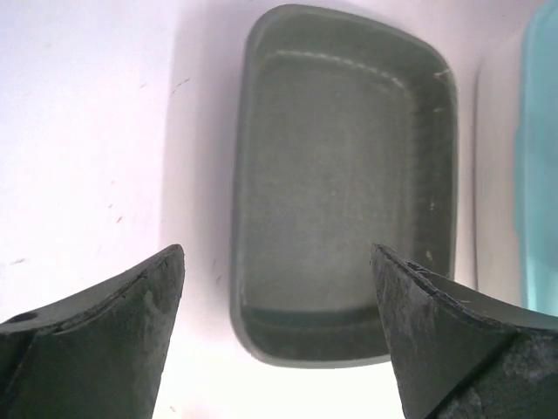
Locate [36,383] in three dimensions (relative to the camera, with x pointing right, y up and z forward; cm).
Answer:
(-4.4, -3.1, 6.0)

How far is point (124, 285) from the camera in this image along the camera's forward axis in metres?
0.10

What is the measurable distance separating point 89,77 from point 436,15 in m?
0.45

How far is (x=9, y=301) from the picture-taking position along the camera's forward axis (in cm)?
29.4

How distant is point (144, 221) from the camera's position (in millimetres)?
333

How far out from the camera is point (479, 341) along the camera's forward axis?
0.07 meters

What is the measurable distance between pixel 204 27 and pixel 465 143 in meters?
0.38

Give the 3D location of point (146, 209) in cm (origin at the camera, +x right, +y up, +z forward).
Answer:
(-13.4, 0.0, 33.4)

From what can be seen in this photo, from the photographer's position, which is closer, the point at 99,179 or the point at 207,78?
the point at 99,179

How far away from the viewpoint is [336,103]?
40.7 cm

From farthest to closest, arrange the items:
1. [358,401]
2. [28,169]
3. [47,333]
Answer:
[358,401] > [28,169] > [47,333]

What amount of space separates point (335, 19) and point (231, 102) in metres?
0.14

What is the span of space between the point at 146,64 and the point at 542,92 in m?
0.44

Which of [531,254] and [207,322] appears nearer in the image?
[207,322]

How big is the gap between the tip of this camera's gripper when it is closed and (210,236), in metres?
0.22

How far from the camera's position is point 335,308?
397mm

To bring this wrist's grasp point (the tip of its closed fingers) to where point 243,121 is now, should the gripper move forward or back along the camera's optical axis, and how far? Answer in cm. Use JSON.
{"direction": "forward", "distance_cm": 15.8}

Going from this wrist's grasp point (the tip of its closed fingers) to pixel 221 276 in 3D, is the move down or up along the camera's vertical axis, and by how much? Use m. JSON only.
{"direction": "down", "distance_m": 0.051}

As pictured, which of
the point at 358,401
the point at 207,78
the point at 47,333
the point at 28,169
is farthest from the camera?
the point at 358,401

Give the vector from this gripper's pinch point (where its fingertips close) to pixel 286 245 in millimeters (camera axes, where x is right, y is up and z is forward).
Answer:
(8, -21, 230)

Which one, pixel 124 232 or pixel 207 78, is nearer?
pixel 124 232

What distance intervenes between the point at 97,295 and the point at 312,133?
336mm

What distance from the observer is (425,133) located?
0.43 meters

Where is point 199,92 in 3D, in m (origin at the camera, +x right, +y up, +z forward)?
(-0.086, 0.124, 0.355)

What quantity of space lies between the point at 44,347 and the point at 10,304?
0.31 m

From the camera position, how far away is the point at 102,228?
32.0 cm

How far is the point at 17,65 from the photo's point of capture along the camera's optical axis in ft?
0.99
